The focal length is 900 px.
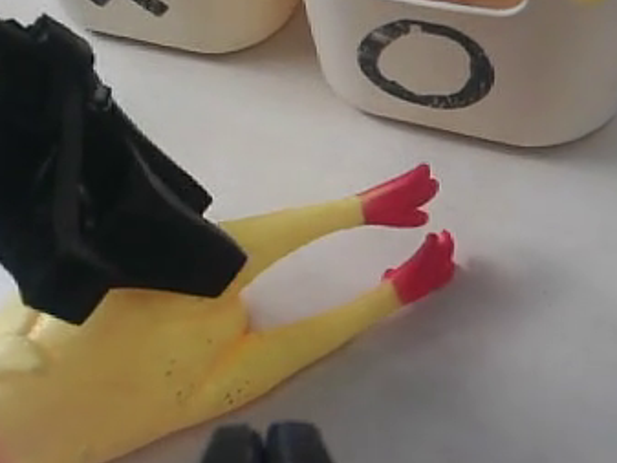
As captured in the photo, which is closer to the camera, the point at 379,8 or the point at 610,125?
the point at 379,8

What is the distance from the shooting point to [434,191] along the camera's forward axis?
400 millimetres

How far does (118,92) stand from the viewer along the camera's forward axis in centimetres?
51.1

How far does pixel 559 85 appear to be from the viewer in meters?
0.40

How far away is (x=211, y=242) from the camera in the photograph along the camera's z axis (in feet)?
1.04

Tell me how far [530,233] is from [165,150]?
193 millimetres

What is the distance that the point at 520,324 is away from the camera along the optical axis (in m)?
0.39

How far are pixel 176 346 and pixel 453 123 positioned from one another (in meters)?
0.18

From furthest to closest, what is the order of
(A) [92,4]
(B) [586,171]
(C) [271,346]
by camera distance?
(A) [92,4]
(B) [586,171]
(C) [271,346]

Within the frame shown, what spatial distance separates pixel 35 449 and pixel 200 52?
0.26 metres

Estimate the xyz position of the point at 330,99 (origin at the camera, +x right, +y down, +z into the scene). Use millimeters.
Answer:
(12, -70, 484)

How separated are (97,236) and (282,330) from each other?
0.12 metres

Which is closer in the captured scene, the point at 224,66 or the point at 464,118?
the point at 464,118

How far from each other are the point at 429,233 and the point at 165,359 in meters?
0.14

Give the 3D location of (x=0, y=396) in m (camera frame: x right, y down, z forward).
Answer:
(-0.115, 0.061, 0.331)

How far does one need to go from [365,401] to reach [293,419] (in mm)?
31

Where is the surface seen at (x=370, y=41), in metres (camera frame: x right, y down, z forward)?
(0.028, -0.087, 0.415)

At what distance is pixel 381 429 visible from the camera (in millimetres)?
375

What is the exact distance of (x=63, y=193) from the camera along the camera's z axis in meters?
0.27

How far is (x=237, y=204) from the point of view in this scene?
45.4 cm

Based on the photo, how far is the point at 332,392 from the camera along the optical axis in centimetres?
38.7

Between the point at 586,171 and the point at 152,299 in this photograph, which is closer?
the point at 152,299

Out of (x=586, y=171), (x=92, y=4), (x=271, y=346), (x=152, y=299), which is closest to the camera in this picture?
(x=152, y=299)
